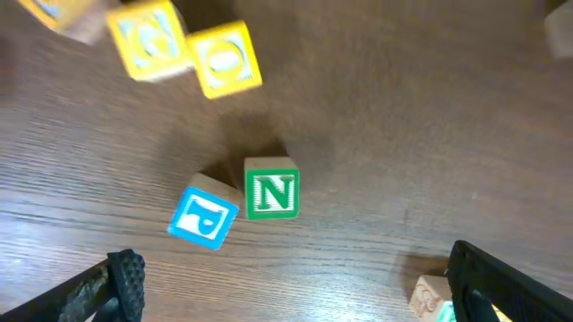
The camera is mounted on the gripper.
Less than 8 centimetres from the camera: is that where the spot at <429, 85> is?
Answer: No
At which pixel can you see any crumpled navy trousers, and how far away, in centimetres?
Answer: The camera can't see the crumpled navy trousers from here.
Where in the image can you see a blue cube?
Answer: <203, 219>
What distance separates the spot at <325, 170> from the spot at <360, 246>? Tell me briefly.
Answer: They're about 6.6 centimetres apart.
